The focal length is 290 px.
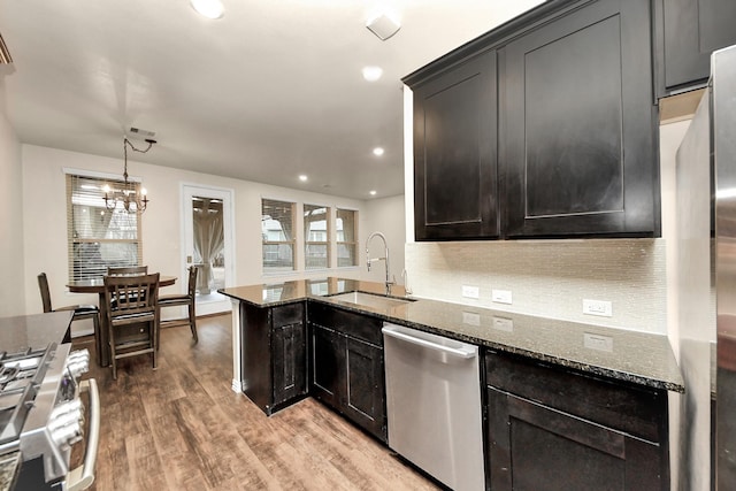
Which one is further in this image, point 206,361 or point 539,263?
point 206,361

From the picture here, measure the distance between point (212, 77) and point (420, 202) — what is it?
182cm

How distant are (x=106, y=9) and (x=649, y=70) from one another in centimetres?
258

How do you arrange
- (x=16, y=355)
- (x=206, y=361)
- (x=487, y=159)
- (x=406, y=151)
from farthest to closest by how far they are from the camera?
(x=206, y=361), (x=406, y=151), (x=487, y=159), (x=16, y=355)

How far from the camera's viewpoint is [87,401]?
1110 millimetres

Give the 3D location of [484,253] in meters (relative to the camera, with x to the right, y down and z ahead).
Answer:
(0.77, 0.05, 1.95)

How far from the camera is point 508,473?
127 cm

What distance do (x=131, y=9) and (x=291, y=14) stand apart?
0.85 metres

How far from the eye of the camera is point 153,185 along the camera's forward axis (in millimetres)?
4586

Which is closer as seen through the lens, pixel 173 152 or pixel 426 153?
pixel 426 153

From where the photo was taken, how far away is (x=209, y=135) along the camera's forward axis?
3332 millimetres

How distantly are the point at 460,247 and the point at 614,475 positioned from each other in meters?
1.32

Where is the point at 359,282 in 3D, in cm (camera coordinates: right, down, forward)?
(-10, 41, 327)

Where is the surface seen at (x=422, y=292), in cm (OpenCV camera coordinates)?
(43, 37, 229)

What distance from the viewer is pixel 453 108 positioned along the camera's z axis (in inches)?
68.7

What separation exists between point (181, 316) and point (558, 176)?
544 cm

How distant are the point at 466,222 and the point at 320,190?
212 inches

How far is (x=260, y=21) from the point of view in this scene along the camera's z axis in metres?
1.66

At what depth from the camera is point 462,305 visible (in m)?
2.02

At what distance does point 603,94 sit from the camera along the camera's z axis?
1.22m

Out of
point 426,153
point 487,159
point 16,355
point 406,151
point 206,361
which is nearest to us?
point 16,355

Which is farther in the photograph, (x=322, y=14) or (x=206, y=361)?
(x=206, y=361)

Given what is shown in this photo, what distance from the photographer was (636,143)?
3.75ft
